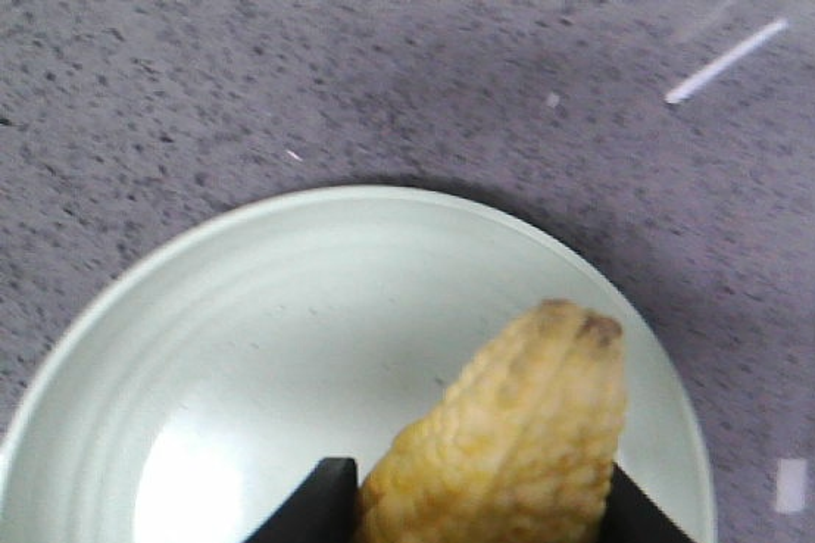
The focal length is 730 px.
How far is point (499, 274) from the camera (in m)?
0.221
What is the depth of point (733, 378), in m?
0.264
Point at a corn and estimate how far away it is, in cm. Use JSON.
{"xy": [478, 511], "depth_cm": 9.8}
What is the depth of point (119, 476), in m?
0.206
